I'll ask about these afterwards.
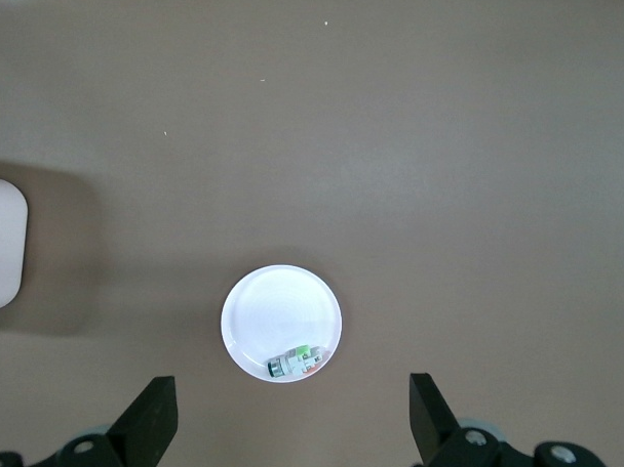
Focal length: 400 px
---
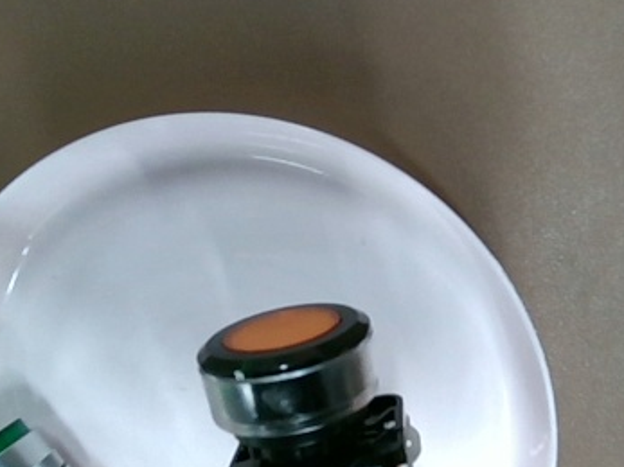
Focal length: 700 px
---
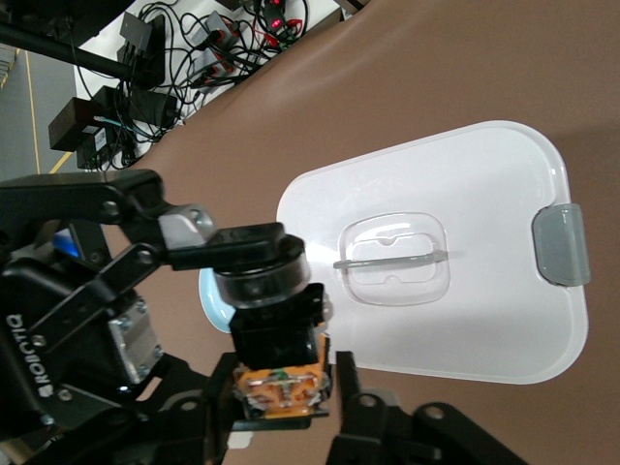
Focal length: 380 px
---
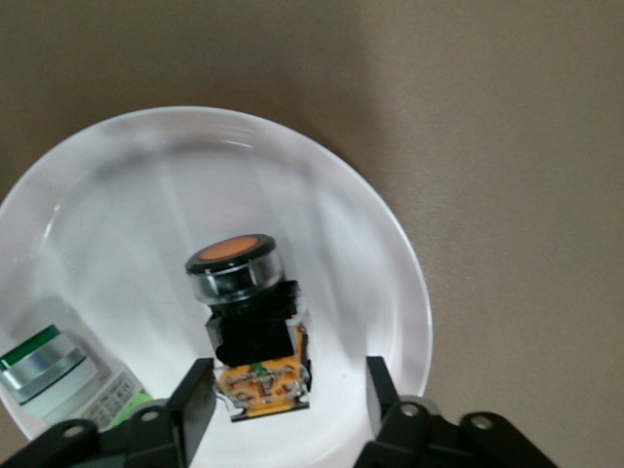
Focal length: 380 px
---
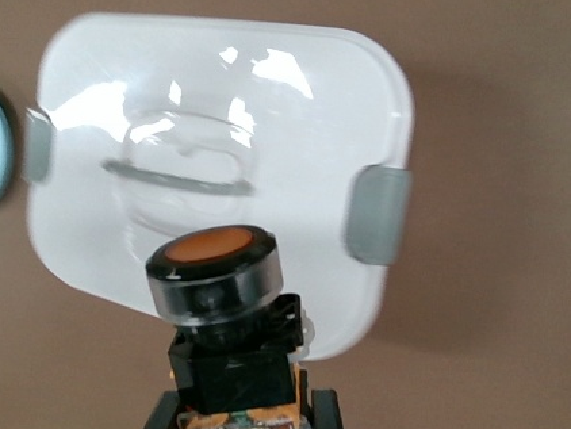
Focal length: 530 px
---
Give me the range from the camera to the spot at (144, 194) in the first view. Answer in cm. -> 61 cm.
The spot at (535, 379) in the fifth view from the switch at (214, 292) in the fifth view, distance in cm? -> 43 cm.
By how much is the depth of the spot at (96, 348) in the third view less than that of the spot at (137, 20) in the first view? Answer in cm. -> 45 cm.
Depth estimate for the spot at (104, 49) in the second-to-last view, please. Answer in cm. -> 15 cm.
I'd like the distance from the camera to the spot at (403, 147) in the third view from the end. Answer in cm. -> 38 cm.
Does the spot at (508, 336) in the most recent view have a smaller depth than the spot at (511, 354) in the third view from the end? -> No.
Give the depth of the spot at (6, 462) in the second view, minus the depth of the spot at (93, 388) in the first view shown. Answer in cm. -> -43 cm.
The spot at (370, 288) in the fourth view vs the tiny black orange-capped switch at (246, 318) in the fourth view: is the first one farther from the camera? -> Yes.
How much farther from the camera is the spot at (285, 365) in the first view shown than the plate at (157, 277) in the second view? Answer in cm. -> 39 cm.
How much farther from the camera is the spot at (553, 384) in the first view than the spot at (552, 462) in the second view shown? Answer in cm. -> 46 cm.
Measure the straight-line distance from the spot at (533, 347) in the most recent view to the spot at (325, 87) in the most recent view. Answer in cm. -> 30 cm.
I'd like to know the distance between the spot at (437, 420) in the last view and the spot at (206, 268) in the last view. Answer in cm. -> 44 cm.
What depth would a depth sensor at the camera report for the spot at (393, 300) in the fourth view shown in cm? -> 16 cm.
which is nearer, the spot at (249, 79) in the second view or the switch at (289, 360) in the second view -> The switch at (289, 360) in the second view.
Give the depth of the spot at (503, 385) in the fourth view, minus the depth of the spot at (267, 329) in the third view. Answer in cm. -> 4 cm.
